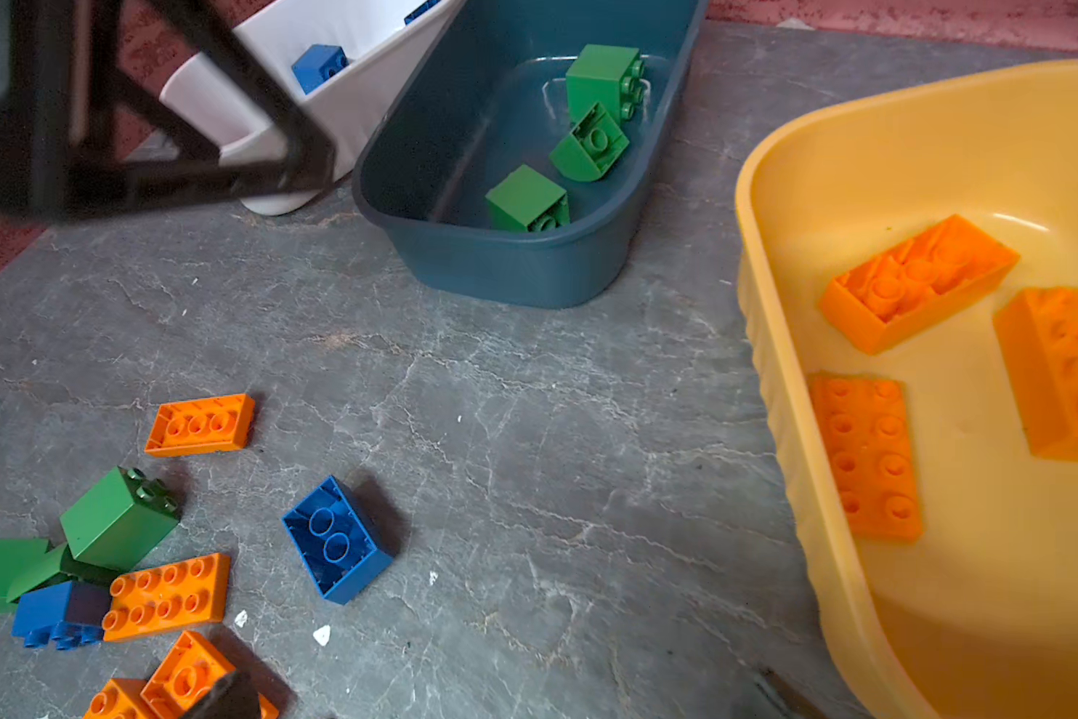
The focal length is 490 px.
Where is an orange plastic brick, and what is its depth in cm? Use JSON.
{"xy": [941, 270], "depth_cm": 21.5}
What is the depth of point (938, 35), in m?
0.33
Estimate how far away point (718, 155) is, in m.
0.31
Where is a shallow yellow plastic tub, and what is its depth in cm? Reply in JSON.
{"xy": [1013, 634], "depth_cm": 17.2}
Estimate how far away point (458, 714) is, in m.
0.21
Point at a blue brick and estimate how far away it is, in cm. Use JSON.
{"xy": [330, 531], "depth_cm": 23.7}
